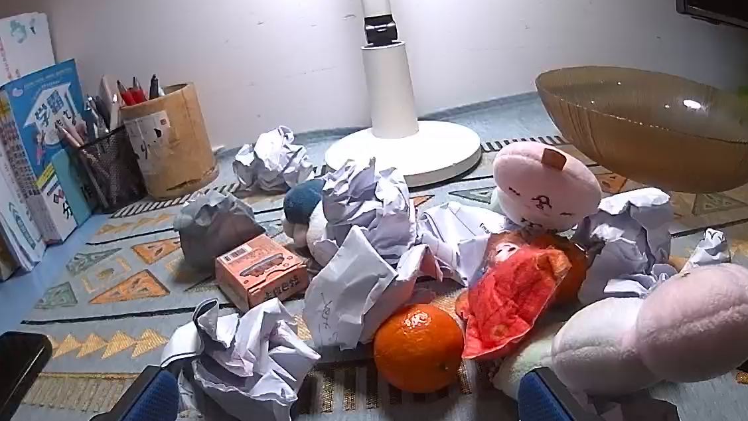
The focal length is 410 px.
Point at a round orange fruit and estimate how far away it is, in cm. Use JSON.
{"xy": [417, 346], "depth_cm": 15.7}
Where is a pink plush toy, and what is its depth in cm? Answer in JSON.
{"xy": [547, 188], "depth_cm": 16.3}
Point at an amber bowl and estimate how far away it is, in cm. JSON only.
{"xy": [665, 131], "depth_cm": 20.2}
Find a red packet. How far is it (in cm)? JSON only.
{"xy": [517, 280], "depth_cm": 15.3}
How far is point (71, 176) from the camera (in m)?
0.436
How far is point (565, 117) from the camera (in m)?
0.285
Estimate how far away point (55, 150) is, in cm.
40.5
